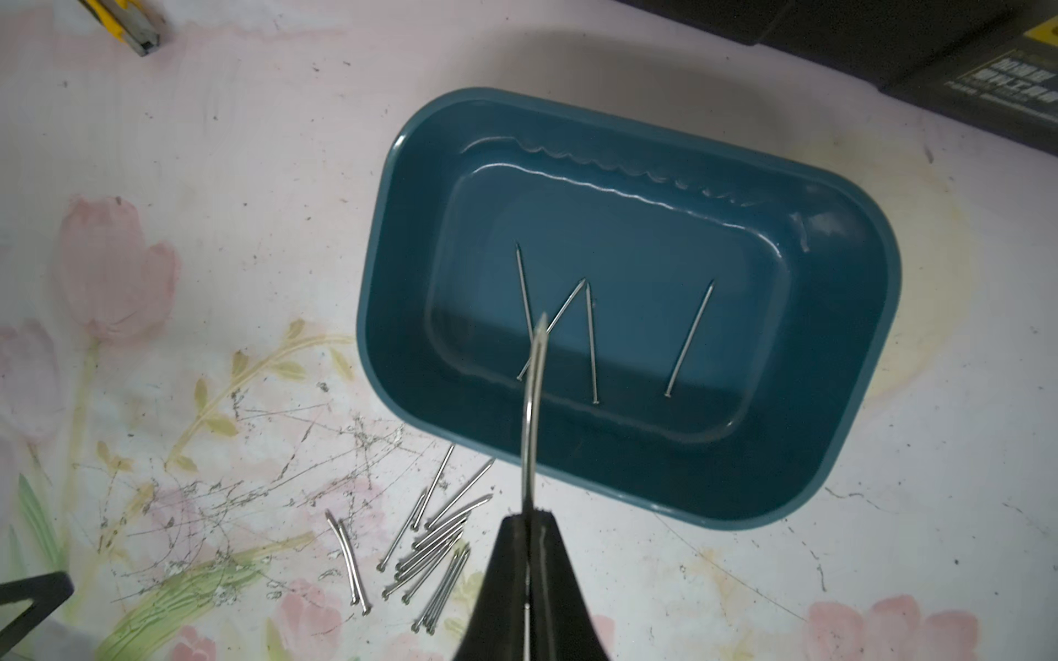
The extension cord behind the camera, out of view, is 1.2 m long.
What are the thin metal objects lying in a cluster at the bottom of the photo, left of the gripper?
Nails
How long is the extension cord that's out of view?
1.2 m
Give the depth of the desktop at pixel 230,172 relative to the camera.
Close to 10.6 inches.
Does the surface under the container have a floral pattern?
Yes, it is decorated with flowers and leaves.
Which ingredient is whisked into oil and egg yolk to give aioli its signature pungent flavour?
Garlic
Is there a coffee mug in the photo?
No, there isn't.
What length does the box at pixel 395,229 have?
Roughly 9.6 inches.
